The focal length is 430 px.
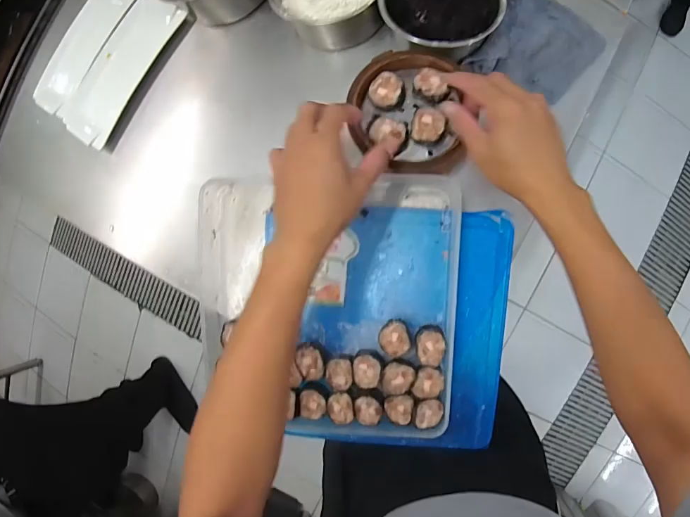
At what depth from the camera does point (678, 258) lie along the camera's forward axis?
1.162 meters

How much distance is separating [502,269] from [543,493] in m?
0.295

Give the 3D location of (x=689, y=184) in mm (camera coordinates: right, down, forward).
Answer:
(1184, -316, 1161)

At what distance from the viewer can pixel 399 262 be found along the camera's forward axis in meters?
0.499

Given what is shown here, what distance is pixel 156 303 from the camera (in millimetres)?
1435

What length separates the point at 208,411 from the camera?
318 mm

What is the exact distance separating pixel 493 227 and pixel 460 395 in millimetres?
209

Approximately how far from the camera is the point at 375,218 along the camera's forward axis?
502 mm

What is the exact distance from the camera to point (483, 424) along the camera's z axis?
1.626ft

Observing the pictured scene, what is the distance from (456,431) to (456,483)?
0.075 m

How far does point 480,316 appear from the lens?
1.609 ft

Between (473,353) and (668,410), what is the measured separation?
26.4cm

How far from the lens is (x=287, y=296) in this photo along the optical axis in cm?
34.1

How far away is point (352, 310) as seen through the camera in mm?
513

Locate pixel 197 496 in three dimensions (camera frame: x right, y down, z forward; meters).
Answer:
(-0.121, 0.174, 0.282)

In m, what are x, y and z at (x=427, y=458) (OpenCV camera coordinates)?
(0.111, 0.280, 0.555)
